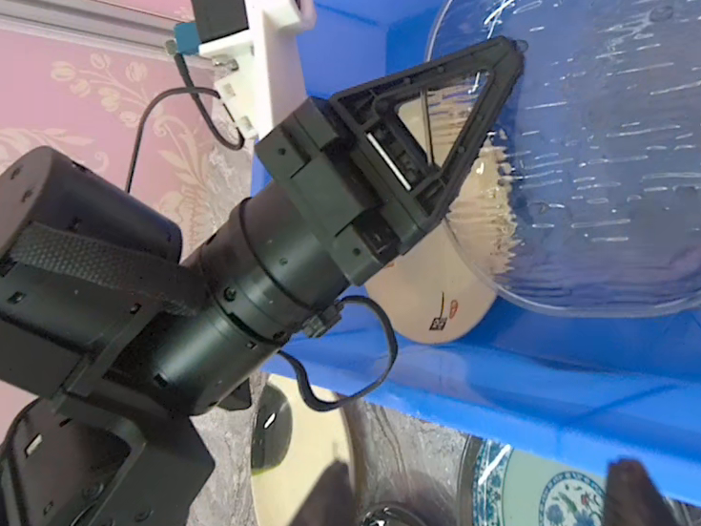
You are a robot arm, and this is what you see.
Point 82,296 is at a depth of 25.9 cm.
Point 14,148 is at a depth of 74.5 cm.
Point 286,38 is at a depth of 29.0 cm.
Point 381,128 is at a depth of 26.6 cm.
Point 148,357 is at a depth of 29.5 cm.
